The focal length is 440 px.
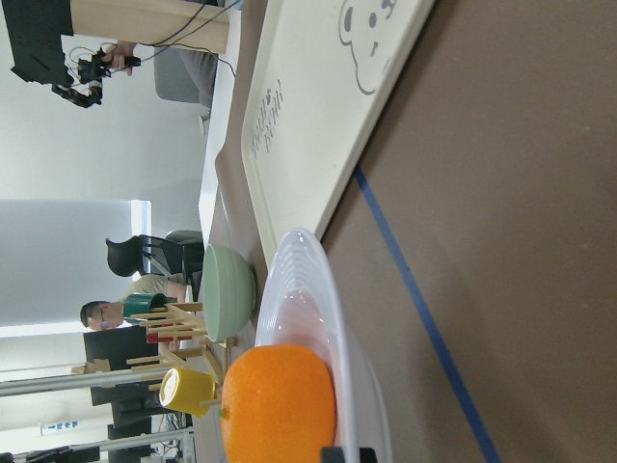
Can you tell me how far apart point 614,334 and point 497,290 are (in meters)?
0.054

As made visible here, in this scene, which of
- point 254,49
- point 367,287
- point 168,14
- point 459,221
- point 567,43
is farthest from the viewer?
point 168,14

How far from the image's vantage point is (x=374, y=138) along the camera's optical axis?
30.6cm

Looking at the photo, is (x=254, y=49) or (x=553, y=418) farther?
(x=254, y=49)

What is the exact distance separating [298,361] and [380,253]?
12.1cm

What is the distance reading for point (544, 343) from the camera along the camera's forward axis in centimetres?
18.2

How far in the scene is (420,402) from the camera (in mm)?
261

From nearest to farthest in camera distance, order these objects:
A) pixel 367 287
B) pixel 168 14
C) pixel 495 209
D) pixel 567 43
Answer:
pixel 567 43
pixel 495 209
pixel 367 287
pixel 168 14

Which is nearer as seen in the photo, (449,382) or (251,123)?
(449,382)

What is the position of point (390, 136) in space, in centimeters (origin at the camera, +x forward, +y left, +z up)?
(28.7, -5.3, 6.0)

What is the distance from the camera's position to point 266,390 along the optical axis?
189mm

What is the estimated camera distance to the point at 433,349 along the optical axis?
249mm

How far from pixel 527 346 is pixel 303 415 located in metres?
0.100

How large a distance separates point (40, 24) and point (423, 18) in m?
1.224

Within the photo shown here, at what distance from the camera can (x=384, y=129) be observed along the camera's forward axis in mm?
294

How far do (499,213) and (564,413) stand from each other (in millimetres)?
86

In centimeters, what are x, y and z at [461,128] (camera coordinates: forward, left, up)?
(22.6, -7.7, 5.1)

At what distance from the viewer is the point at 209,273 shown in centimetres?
66.4

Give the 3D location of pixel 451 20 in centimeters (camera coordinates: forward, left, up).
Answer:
(23.1, -7.4, 10.9)

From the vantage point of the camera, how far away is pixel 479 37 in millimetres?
213

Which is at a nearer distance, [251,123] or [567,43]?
[567,43]

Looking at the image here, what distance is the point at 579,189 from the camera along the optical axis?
0.547 feet

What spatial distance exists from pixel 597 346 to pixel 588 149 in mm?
72
